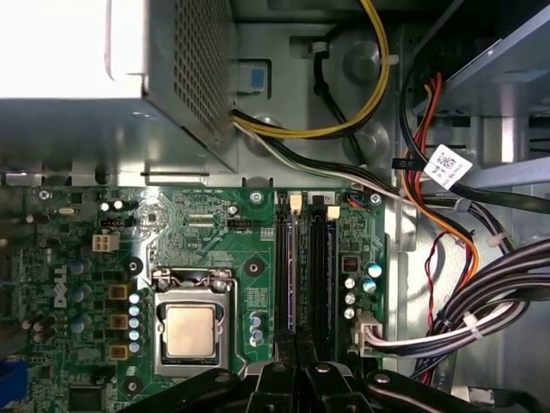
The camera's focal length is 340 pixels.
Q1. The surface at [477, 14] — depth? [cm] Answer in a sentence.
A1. The surface at [477, 14] lies at roughly 14.5 cm from the camera.

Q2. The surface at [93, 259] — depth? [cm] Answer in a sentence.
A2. The surface at [93, 259] lies at roughly 21.1 cm from the camera.

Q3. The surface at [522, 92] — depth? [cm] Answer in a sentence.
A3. The surface at [522, 92] lies at roughly 17.0 cm from the camera.

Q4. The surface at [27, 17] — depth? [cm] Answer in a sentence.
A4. The surface at [27, 17] lies at roughly 6.9 cm from the camera.

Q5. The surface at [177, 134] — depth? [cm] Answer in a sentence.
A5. The surface at [177, 134] lies at roughly 10.4 cm from the camera.

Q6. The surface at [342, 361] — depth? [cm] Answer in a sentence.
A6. The surface at [342, 361] lies at roughly 20.0 cm from the camera.

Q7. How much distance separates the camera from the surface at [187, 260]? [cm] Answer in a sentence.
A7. The camera is separated from the surface at [187, 260] by 21.0 cm.

